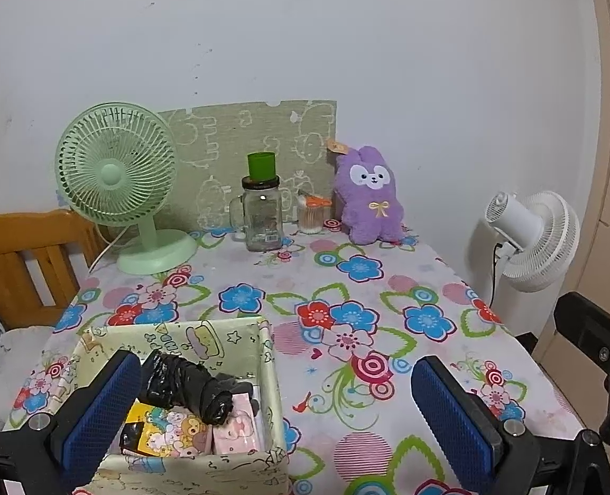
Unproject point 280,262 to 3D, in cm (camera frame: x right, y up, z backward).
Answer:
(-4.4, -2.8, -59.9)

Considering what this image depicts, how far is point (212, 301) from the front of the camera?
48.9cm

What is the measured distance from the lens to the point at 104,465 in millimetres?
156

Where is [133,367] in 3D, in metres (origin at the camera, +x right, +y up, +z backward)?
(-0.060, -0.042, -0.098)

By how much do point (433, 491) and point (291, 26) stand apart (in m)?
0.792

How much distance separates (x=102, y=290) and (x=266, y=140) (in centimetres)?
45.9

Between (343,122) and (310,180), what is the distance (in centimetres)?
15.5

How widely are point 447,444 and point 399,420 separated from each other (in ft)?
0.855

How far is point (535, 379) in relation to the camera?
1.064 feet

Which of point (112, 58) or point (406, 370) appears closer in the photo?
point (406, 370)

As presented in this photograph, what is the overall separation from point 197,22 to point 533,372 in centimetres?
84.5

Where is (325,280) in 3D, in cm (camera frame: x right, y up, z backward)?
(3.4, -5.6, -54.5)

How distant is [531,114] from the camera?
0.761m

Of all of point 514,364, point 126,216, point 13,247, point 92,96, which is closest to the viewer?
point 514,364

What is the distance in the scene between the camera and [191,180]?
2.251 feet

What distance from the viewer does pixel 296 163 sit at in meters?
0.718

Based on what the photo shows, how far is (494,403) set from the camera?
30.2 cm

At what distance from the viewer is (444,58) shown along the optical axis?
2.160ft

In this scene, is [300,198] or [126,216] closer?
[126,216]

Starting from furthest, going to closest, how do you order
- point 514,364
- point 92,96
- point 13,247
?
point 13,247 → point 92,96 → point 514,364

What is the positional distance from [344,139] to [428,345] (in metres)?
0.495

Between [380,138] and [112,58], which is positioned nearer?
[112,58]

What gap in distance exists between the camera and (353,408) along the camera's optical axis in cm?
31.8
